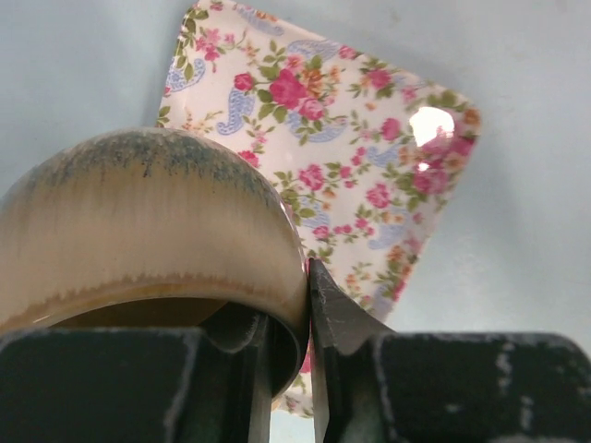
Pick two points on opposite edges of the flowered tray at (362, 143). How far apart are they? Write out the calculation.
Actual size: about 21.4 cm
Opposite edges: (167, 78), (436, 215)
Size in the image = sqrt((436 - 167)^2 + (215 - 78)^2) = 302 px
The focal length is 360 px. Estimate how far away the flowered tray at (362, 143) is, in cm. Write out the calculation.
Depth = focal length * actual size / size in the image = 360 * 21.4 / 302 = 25.5 cm
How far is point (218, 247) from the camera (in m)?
0.09
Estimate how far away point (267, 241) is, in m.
0.10
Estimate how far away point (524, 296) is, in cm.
30.9
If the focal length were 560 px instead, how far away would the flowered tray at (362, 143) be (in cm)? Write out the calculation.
Depth = focal length * actual size / size in the image = 560 * 21.4 / 302 = 39.7 cm
